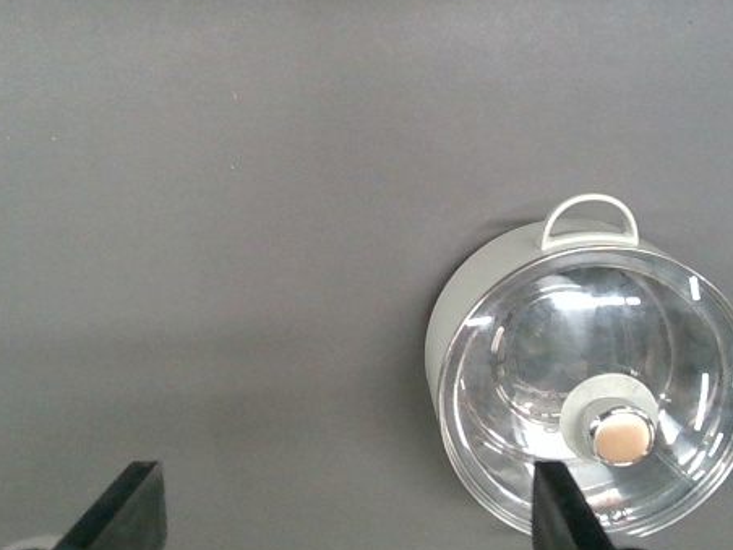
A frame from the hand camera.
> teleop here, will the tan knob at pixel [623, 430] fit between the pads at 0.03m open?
No
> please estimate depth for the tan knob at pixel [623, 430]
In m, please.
Roughly 0.418m from the viewpoint.
